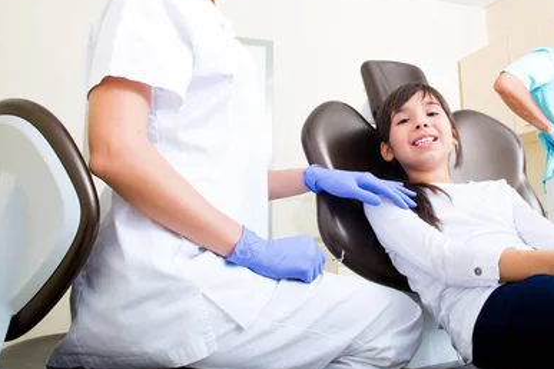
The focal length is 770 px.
Query: depth from camera for the blue latex glove near (357, 186)
Reply in plain English.
Result: From the viewpoint of this photo, the blue latex glove near (357, 186) is 141 cm away.
Query: depth from camera for the spot at pixel (484, 219)
Reply in plain English.
Result: From the viewpoint of this photo, the spot at pixel (484, 219) is 149 cm away.
Query: depth from camera for the spot at pixel (156, 33)
Reply in plain English.
Result: From the viewpoint of this photo, the spot at pixel (156, 33) is 121 cm away.
Query: depth from camera for the spot at pixel (414, 140)
Reply in plain English.
Result: From the viewpoint of this photo, the spot at pixel (414, 140) is 157 cm away.
Query: depth from camera for the spot at pixel (318, 133)
Reply in plain English.
Result: From the viewpoint of this photo, the spot at pixel (318, 133) is 154 cm away.
